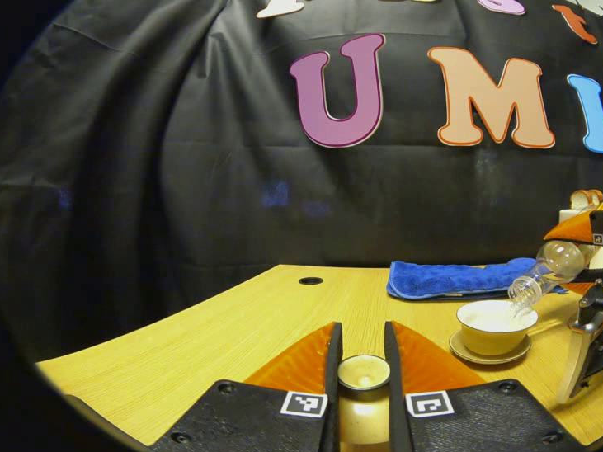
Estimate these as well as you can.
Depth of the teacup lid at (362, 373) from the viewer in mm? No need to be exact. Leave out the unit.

89

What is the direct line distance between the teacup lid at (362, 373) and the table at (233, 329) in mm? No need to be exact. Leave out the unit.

291

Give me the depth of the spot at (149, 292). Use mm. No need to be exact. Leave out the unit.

602

